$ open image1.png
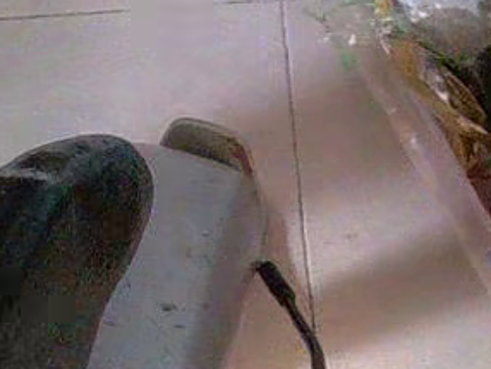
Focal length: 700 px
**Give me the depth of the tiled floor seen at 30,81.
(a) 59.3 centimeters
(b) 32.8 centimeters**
a

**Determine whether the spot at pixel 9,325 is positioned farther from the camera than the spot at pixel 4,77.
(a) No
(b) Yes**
a

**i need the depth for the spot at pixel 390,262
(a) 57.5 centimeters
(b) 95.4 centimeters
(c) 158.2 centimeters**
a

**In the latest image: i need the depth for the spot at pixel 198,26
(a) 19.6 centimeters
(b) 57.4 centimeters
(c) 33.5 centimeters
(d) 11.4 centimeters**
b

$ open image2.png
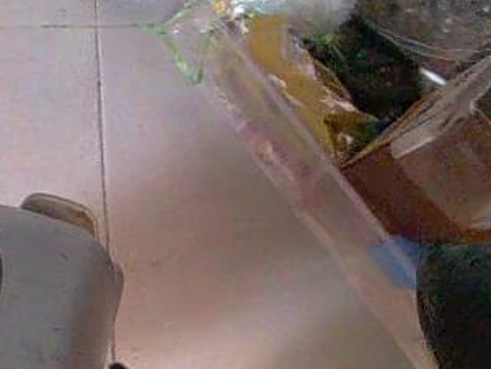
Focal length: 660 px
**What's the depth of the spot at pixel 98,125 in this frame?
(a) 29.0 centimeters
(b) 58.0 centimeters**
b

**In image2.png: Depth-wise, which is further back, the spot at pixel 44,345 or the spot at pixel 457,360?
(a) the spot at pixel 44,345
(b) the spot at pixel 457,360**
a

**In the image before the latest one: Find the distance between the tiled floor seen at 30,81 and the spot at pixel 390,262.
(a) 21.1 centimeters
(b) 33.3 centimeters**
b

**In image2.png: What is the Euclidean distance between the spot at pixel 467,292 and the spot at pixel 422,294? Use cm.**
1.8 centimeters

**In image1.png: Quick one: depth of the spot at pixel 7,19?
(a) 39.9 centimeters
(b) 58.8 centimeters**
b

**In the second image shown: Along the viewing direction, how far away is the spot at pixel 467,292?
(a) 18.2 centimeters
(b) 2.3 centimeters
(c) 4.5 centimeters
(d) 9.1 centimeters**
d

